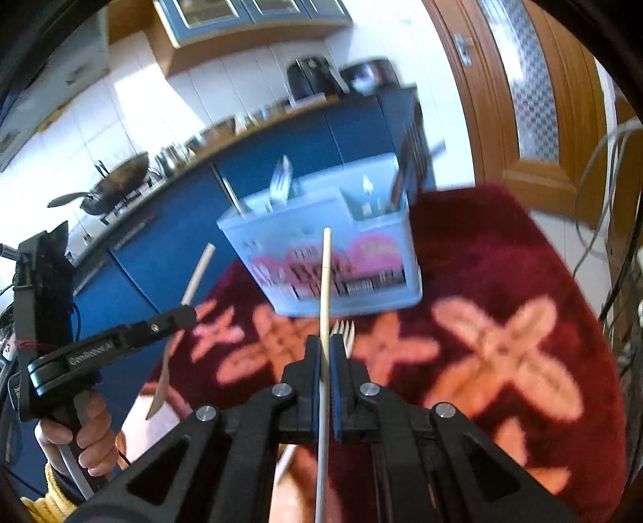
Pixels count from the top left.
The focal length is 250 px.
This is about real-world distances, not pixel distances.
* **distance the point at (153, 342) to the point at (498, 143):** 61.7 inches
* **closest to lens, the point at (192, 112) or the red flowered cloth near (502, 262):** the red flowered cloth near (502, 262)
